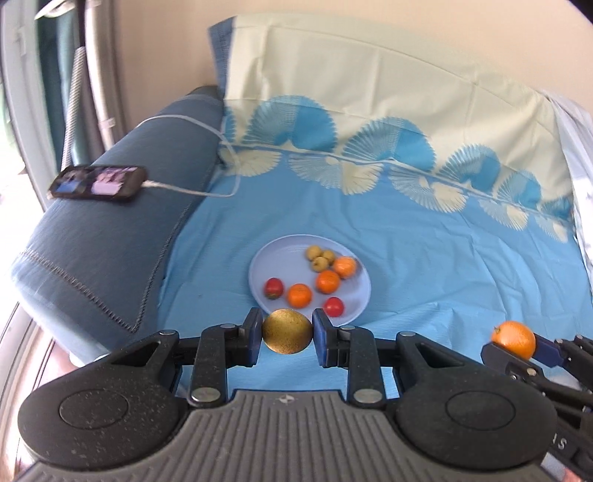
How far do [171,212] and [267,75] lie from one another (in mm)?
441

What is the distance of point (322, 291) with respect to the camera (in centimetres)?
43.1

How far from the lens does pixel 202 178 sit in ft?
1.814

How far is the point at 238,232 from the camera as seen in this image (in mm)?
512

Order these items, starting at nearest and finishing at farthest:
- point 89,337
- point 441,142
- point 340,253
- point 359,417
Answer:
point 359,417
point 89,337
point 340,253
point 441,142

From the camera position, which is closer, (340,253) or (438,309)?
(438,309)

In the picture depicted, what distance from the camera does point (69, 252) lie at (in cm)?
24.4

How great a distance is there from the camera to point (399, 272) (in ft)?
1.577

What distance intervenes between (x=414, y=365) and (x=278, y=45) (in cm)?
73.8

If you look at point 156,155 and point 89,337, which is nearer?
point 89,337

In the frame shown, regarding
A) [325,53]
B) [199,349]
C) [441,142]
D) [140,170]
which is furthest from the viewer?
[441,142]

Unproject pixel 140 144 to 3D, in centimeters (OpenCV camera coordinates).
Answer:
(-27.0, -18.8, 42.3)

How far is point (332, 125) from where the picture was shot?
679 millimetres

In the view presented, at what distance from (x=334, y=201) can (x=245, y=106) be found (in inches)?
13.34

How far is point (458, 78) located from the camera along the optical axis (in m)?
0.561

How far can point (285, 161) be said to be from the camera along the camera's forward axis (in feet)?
2.356

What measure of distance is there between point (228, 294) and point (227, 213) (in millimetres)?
199

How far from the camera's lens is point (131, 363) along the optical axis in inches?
2.87

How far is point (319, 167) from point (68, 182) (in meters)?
0.575

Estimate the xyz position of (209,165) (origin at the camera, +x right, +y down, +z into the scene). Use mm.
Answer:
(-183, -190, 600)

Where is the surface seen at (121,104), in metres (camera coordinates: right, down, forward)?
(-0.635, -0.544, 0.799)

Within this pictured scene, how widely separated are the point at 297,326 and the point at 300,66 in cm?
68.1

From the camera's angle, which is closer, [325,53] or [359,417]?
[359,417]
